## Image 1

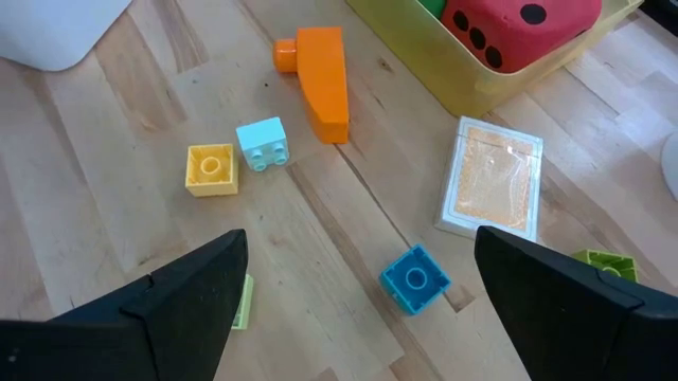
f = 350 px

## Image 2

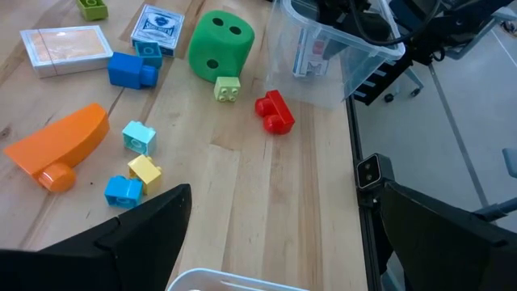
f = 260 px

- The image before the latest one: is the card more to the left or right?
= right
